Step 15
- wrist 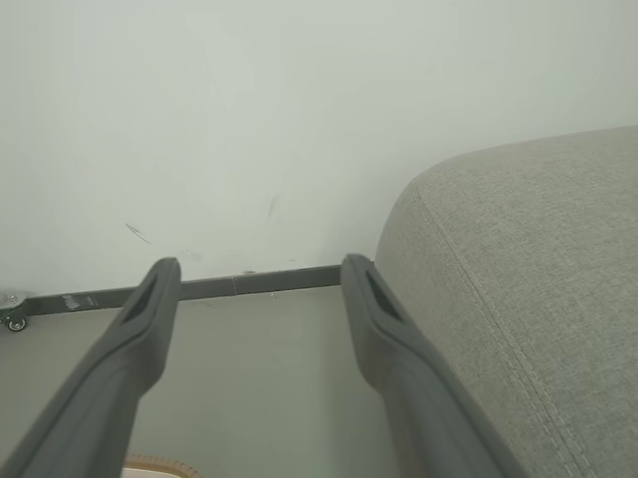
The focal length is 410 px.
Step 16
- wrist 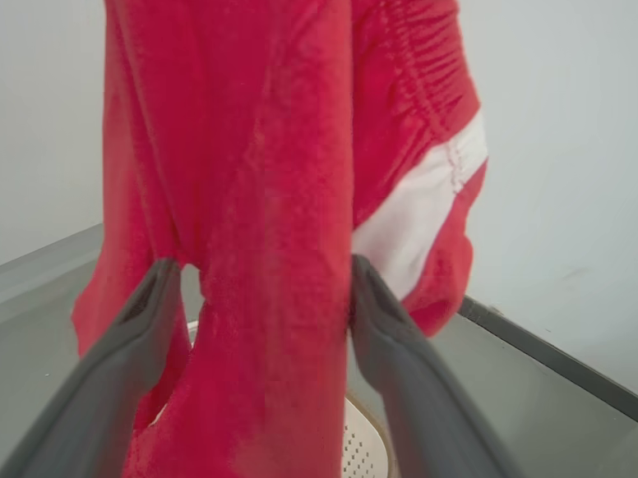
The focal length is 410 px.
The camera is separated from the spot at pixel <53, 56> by 57.3 centimetres.
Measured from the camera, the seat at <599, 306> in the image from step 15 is 24.3 centimetres away.
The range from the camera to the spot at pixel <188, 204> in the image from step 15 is 72.3 centimetres.
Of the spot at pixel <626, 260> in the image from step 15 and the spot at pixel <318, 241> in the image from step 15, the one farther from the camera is the spot at pixel <318, 241> in the image from step 15.
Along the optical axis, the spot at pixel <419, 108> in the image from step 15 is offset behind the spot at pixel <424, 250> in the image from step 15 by 30.2 centimetres.
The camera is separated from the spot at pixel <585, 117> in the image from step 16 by 58.1 centimetres.
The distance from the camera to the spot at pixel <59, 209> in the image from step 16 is 68.2 centimetres.
